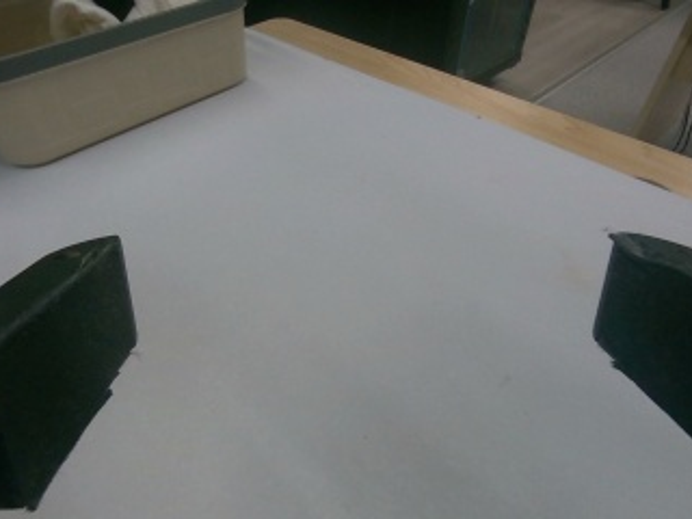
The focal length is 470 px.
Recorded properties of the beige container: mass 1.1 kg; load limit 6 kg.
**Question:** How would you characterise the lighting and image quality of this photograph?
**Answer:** The lighting is rather dim and the image is slightly soft and grainy.

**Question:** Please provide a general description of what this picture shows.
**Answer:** Two dark gripper fingers extend over a table with a mostly empty white surface and a light wooden edge, with a beige container in the upper left corner.

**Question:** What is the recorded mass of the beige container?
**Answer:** 1.1 kg

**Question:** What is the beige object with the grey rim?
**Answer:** A storage bin

**Question:** Are the camera and the bin at pixel (89, 65) more than 800 mm apart? (Y/N)
**Answer:** N

